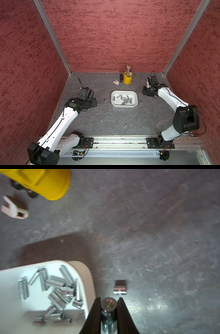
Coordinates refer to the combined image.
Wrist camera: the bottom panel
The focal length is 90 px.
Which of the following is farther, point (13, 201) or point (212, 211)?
point (13, 201)

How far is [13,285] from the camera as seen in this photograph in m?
0.25

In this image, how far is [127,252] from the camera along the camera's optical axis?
0.655 ft

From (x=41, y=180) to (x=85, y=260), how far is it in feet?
0.54

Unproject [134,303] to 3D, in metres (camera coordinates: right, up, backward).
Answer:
(0.051, -0.101, -0.202)

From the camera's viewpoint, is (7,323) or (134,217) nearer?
(134,217)

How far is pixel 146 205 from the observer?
0.19 meters

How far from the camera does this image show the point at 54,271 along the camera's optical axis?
0.781 feet

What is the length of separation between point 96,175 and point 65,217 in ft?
0.38

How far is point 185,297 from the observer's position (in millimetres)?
181

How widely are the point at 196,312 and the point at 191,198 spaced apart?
0.19 metres

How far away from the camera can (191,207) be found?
0.17 m

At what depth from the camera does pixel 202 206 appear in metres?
0.17

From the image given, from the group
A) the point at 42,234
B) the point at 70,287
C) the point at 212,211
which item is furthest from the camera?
the point at 42,234

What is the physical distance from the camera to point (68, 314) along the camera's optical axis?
233mm

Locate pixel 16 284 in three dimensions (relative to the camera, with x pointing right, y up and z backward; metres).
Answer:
(-0.257, -0.083, -0.254)

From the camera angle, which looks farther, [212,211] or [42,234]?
[42,234]

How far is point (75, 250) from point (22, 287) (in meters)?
0.18

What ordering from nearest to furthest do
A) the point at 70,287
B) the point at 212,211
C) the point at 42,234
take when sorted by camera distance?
the point at 212,211 < the point at 70,287 < the point at 42,234

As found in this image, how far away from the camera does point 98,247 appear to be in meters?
0.21

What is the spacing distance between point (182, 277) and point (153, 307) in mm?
77

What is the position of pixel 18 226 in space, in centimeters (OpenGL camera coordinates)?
(-26.1, 6.7, -26.2)

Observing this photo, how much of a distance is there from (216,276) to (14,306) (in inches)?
17.96
